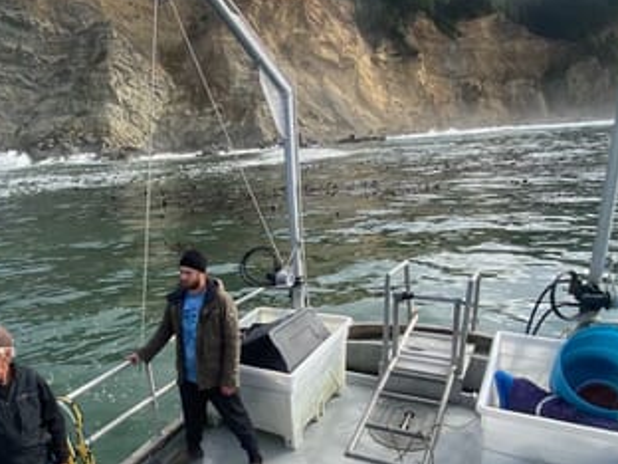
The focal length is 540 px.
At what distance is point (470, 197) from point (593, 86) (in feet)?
241

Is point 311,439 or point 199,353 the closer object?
point 199,353

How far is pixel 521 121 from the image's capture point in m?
83.9

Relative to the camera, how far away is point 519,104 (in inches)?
3330

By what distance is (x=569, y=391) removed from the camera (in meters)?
4.00

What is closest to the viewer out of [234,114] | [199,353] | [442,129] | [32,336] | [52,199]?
[199,353]

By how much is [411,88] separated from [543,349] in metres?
73.2

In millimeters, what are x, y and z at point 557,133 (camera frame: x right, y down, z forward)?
(24584, -9227, 60948)

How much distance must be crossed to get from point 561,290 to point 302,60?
54.0 m

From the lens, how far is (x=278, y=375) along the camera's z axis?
438 centimetres

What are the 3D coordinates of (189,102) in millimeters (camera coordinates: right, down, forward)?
(-12167, -12451, 54865)

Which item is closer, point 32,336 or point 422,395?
point 422,395

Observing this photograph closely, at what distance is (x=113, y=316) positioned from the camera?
10.8 meters

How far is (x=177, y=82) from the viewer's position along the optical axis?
55.9 meters

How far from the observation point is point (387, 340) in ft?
18.0

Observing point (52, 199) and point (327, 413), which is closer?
point (327, 413)

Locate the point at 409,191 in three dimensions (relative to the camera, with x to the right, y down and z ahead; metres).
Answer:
(4.47, -1.67, 26.74)

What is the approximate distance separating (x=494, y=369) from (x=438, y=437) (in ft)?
2.77

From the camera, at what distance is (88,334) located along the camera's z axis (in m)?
9.85

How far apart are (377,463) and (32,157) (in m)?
50.4

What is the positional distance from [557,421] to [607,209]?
2.73 m

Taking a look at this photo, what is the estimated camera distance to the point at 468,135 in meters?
66.0

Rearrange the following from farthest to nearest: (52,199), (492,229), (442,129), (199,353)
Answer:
(442,129), (52,199), (492,229), (199,353)
